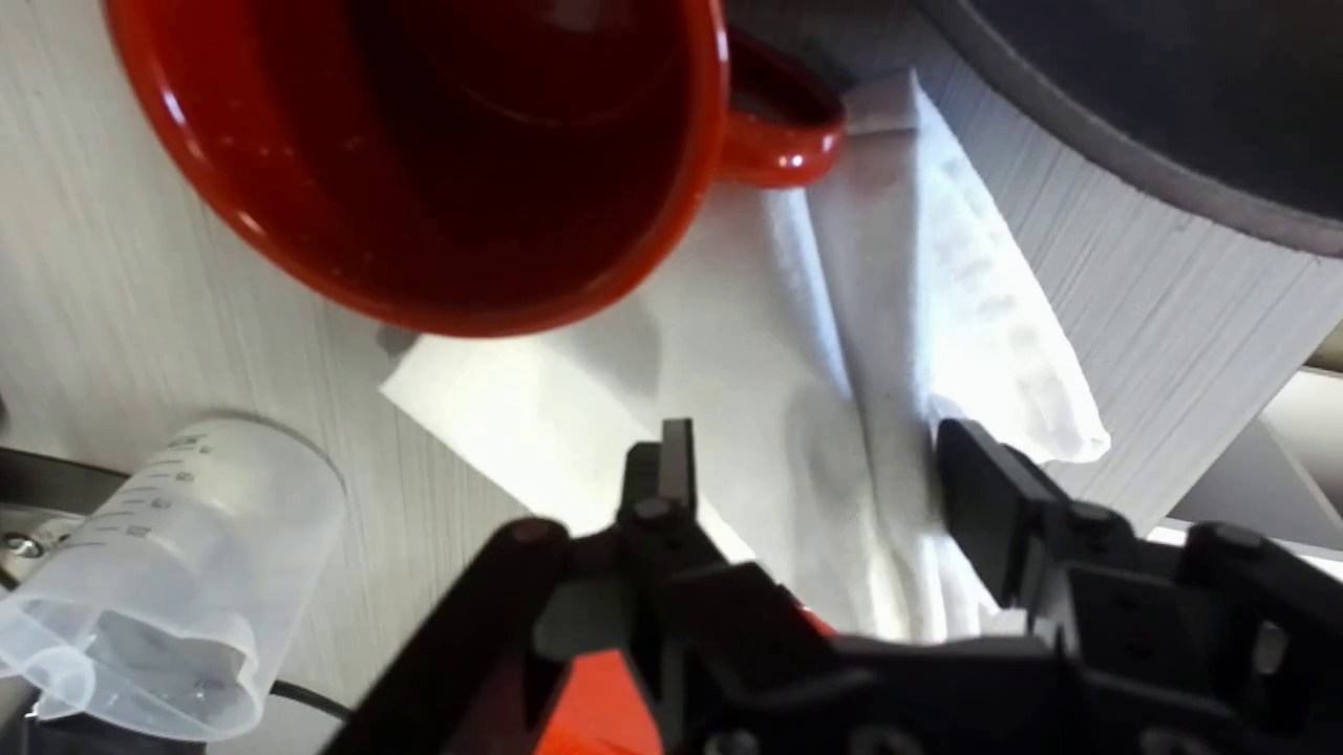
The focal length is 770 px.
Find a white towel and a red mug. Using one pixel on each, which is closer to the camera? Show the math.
White towel: pixel (754, 345), depth ≈ 19.1 cm
Red mug: pixel (440, 189), depth ≈ 16.6 cm
Compare the depths: 16.6 < 19.1
Closer: red mug
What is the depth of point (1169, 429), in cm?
22.9
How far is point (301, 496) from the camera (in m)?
0.270
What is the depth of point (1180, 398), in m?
0.221
